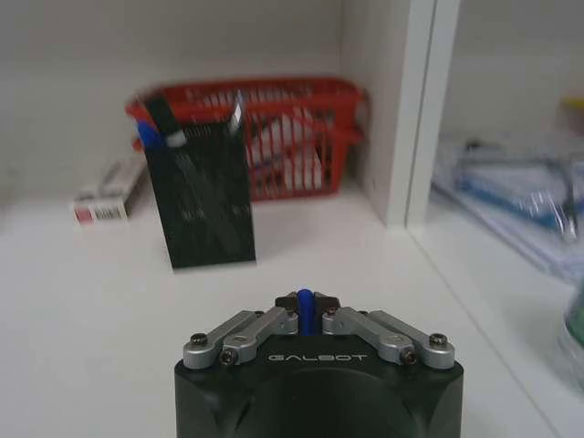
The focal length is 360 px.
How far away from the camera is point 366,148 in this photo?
40.3 centimetres

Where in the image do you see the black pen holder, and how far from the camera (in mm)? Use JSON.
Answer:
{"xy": [200, 192], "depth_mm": 271}

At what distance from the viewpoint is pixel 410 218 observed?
0.349 metres

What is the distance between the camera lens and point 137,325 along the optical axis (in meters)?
0.251

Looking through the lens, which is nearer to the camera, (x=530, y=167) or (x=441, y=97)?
(x=441, y=97)

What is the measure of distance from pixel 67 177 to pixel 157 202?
12.75 inches

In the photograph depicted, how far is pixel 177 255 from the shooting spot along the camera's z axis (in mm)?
295

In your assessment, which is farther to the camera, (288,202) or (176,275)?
(288,202)

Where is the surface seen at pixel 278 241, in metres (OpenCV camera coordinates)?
(-0.008, 0.019, 0.339)

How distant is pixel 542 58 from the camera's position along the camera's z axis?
1.693ft

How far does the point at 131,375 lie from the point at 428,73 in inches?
11.97

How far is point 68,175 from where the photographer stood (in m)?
0.515

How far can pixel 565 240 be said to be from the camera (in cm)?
29.6

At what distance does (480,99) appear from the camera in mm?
538

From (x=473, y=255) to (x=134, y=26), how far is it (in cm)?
47.7

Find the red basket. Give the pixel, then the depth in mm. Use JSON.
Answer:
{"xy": [301, 137], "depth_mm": 367}

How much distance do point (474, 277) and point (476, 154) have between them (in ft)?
0.625

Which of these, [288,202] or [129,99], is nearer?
[288,202]

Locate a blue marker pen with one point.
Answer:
(305, 308)

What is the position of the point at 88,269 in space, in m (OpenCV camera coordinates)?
(-0.175, 0.042, 0.312)
